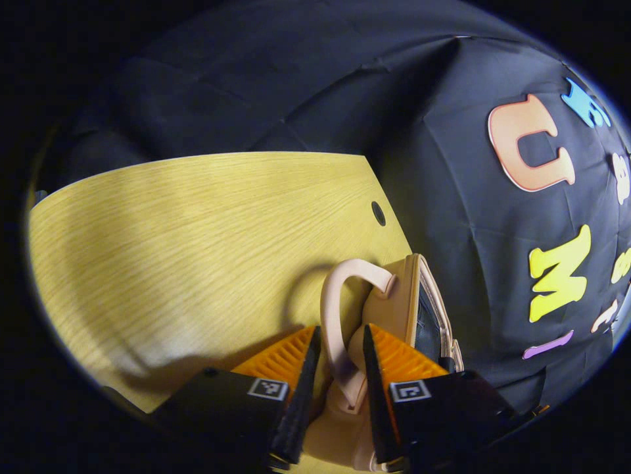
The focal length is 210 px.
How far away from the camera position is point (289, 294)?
149 mm

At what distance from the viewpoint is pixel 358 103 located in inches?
16.15

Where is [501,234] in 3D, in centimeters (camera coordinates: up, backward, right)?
(1.0, -38.2, 46.8)

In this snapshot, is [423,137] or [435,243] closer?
[423,137]

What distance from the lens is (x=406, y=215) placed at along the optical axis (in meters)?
0.492

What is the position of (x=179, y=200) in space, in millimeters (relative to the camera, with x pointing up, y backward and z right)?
(24, -105, -82)

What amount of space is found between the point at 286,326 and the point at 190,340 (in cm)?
7.0

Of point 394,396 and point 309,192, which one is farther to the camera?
point 309,192

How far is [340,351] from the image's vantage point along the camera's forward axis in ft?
0.374

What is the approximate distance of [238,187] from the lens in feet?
0.478

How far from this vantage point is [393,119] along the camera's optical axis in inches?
15.89

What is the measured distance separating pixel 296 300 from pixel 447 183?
1.496 ft

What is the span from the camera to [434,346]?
0.789 feet

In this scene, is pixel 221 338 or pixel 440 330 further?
pixel 440 330

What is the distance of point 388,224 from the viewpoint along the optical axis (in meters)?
0.419

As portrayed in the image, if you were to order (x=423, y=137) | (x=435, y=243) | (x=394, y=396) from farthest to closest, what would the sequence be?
1. (x=435, y=243)
2. (x=423, y=137)
3. (x=394, y=396)

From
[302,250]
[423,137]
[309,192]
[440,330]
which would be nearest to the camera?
[302,250]

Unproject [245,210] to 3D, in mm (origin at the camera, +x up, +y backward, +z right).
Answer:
(22, -145, -51)

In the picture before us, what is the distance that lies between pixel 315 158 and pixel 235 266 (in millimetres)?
198

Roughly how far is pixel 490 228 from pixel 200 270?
0.579 m

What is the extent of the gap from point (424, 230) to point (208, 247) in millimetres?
503

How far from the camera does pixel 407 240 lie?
51.8cm

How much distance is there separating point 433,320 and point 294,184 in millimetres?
297
